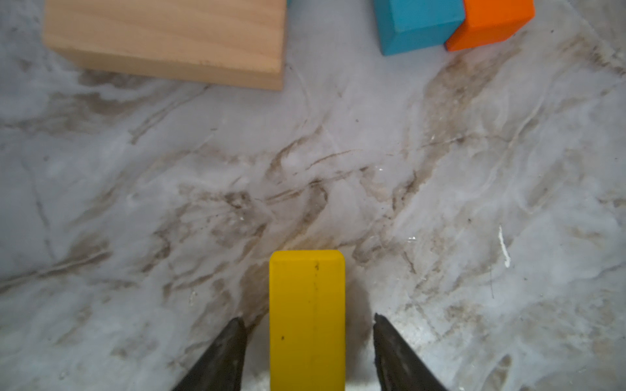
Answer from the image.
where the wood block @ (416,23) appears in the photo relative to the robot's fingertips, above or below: above
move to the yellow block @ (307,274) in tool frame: left 0.0 inches, then up 1.2 inches, then back 0.1 inches
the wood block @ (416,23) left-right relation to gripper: right
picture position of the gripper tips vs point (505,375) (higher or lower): higher
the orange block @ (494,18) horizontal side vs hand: right
